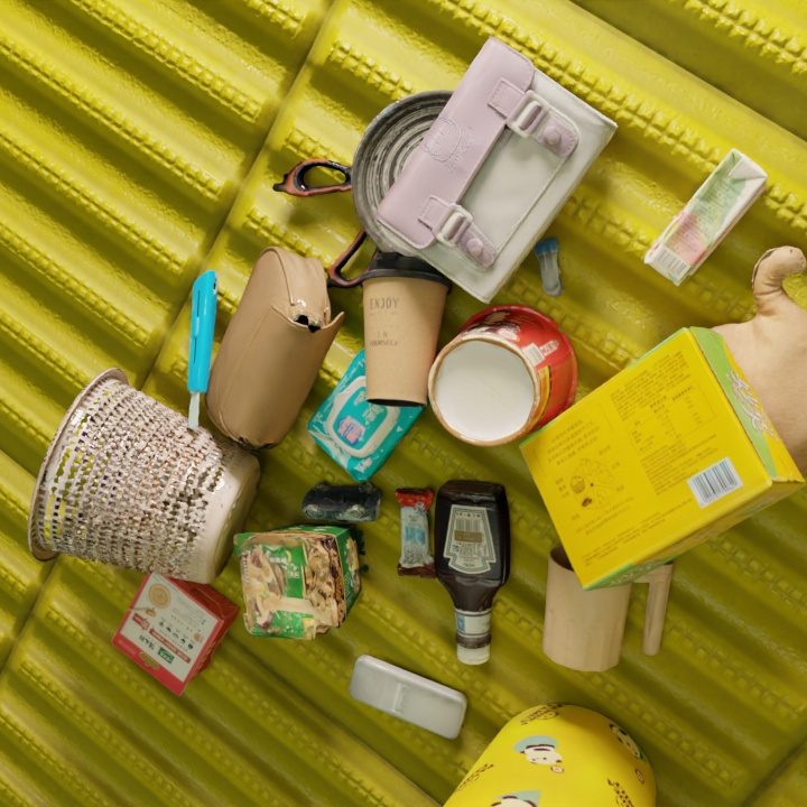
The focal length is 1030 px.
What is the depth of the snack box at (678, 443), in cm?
92.0
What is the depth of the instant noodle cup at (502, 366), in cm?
99.9
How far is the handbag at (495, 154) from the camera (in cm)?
94.8
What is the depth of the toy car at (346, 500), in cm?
113.2
